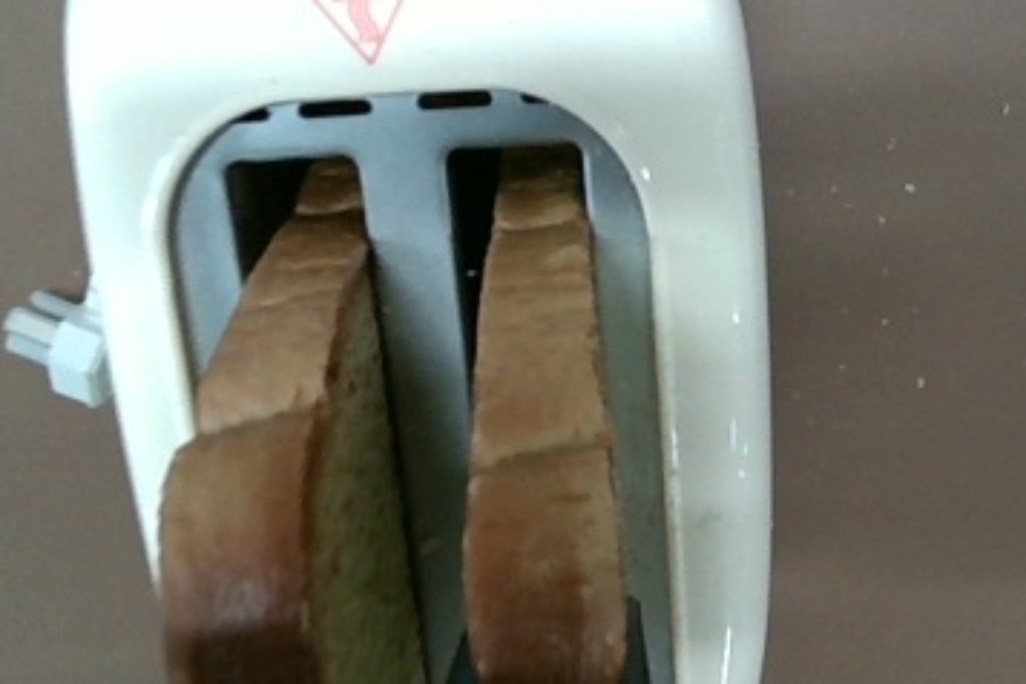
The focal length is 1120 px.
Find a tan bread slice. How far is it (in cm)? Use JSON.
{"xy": [544, 556], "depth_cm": 13.3}
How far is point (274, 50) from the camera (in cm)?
19.5
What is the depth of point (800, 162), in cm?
36.2
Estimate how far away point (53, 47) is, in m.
0.360
